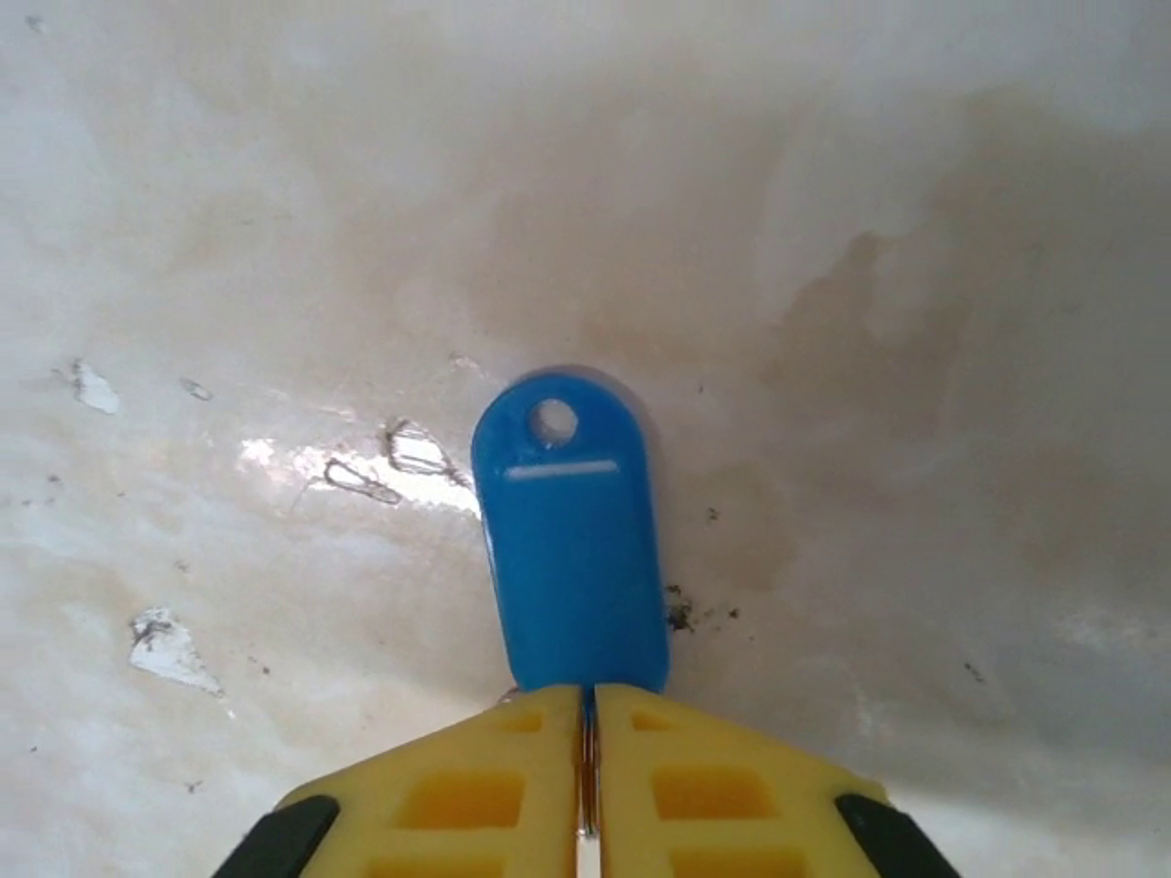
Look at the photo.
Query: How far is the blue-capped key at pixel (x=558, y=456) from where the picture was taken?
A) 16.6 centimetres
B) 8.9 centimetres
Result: B
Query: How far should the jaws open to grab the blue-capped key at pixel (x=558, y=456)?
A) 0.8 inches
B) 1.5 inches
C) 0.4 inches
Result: A
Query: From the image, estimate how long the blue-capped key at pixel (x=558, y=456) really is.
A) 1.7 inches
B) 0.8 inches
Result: A
